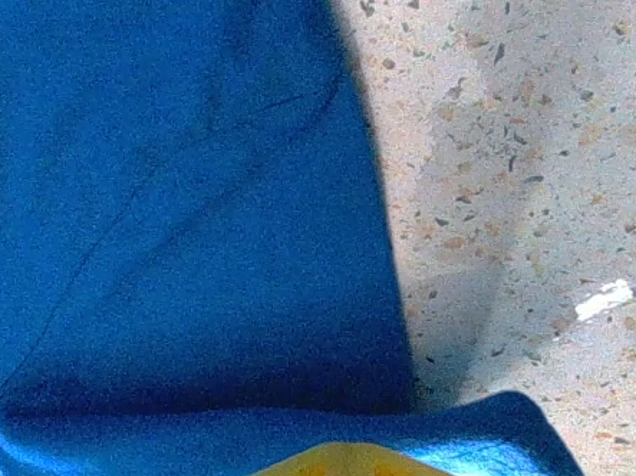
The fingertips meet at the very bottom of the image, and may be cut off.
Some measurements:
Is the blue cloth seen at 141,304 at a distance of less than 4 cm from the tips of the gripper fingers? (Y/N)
N.
